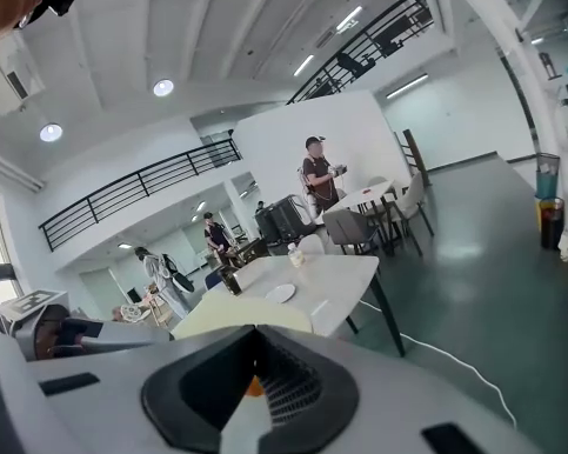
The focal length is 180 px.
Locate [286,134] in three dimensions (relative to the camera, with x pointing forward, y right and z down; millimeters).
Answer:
(3681, 91, -1999)

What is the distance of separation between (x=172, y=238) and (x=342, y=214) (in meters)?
6.04

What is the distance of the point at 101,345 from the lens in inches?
2.82

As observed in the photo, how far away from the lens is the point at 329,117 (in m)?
2.90

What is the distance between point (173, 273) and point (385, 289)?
2.96m

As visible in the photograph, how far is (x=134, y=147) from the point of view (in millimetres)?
3554

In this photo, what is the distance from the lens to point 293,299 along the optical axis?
0.72 metres

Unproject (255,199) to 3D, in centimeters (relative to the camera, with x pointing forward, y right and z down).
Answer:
(642.6, -101.5, -102.4)

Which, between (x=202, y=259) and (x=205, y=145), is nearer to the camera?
(x=205, y=145)

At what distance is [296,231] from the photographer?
4036 millimetres

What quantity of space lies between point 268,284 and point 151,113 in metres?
5.85

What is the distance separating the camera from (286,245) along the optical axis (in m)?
4.34

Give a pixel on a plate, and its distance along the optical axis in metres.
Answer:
[280, 293], 0.797 metres

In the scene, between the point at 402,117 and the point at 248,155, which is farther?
the point at 248,155

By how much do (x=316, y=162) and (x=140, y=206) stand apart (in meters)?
4.15

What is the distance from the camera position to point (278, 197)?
15.602 feet

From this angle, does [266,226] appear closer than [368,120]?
No

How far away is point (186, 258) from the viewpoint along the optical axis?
5811mm
